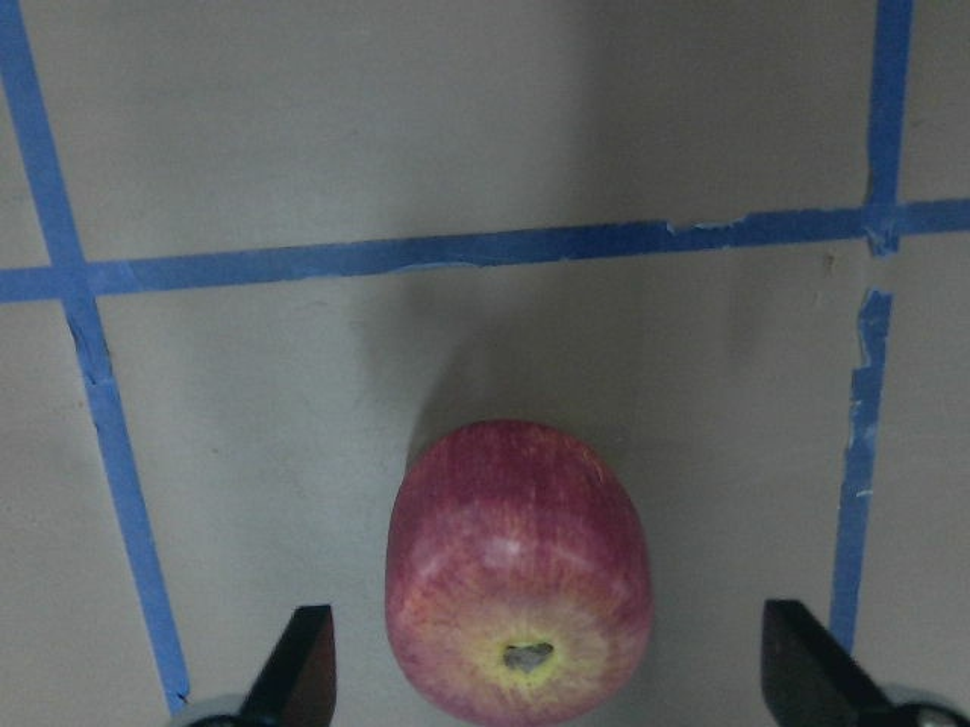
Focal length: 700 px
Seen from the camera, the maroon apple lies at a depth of 17 cm.
